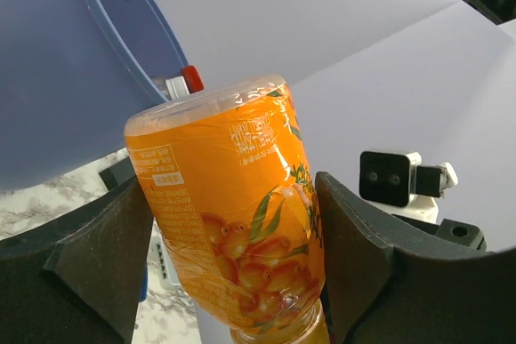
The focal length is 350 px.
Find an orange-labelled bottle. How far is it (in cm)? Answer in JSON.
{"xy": [230, 184], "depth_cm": 10.4}
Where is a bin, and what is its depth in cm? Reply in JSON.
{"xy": [44, 77], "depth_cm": 31.7}
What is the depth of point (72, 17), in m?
0.300
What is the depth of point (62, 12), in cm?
30.1
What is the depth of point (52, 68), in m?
0.313
